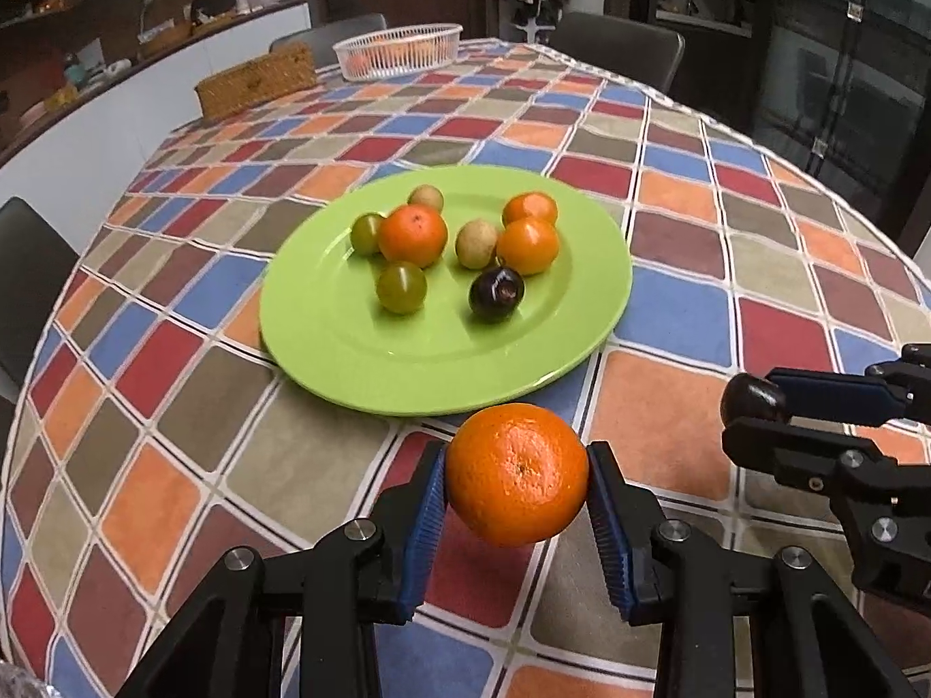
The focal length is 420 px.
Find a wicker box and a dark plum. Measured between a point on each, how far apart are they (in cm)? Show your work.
Wicker box: pixel (256, 84), depth ≈ 59.7 cm
Dark plum: pixel (496, 293), depth ≈ 20.6 cm
Offset across the image ≈ 71.3 cm
Depth offset = 59.7 - 20.6 = 39.1 cm
Straight-line distance = sqrt(offset across the image^2 + depth offset^2) = sqrt(71.3^2 + 39.1^2) = 81.3 cm
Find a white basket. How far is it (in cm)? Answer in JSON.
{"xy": [399, 50], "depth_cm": 61.9}
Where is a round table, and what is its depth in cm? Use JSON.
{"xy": [760, 319], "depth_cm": 23.2}
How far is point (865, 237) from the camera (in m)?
0.315
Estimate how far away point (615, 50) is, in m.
0.625
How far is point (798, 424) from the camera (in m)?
0.184
